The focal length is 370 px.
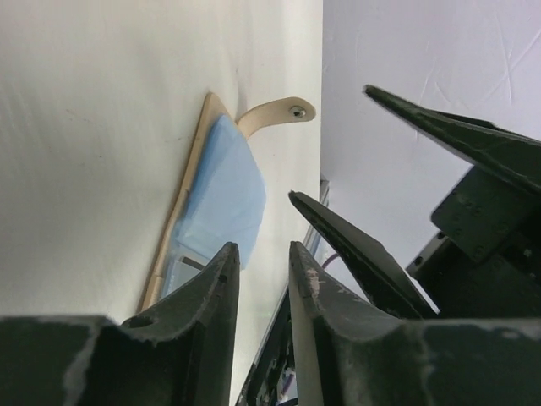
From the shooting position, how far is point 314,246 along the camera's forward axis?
1.857 ft

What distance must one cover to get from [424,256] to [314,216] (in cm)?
7.2

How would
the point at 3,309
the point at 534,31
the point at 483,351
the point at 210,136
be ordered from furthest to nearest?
the point at 534,31 > the point at 210,136 > the point at 3,309 > the point at 483,351

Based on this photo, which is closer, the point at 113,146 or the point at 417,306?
the point at 113,146

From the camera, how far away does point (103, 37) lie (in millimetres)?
119

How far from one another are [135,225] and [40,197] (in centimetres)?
4.6

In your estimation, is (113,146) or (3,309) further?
(113,146)

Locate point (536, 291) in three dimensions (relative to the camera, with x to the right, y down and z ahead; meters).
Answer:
(0.105, 0.035, 0.144)

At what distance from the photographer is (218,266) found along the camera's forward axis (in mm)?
111

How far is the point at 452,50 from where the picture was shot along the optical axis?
490mm

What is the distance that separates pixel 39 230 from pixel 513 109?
1.913 ft

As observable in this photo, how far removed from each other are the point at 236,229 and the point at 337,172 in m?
0.44

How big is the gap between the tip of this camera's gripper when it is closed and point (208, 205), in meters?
0.05

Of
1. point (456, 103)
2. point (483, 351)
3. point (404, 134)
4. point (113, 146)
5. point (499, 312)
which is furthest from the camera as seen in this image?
point (404, 134)

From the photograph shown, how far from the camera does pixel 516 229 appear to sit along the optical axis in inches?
6.41

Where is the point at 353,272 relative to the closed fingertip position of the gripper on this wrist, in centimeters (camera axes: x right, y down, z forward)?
(4.3, 1.4, 2.6)

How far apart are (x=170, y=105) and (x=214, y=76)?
4.5 centimetres

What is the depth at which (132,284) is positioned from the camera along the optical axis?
150 mm

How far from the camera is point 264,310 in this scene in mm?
351

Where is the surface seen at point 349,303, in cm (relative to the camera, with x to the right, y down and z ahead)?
(1.8, 2.3, 8.5)

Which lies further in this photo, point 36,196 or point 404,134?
point 404,134

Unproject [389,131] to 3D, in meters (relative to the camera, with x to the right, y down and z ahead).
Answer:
(0.185, -0.111, 0.569)

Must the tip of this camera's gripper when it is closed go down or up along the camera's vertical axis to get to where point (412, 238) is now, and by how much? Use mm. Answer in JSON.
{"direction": "down", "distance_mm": 46}

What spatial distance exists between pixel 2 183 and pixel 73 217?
0.086ft

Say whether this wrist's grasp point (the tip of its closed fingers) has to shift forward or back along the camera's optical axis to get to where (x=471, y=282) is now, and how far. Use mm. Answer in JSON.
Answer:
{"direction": "forward", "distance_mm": 21}

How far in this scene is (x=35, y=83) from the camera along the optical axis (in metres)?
0.10

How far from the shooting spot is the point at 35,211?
10.3 cm
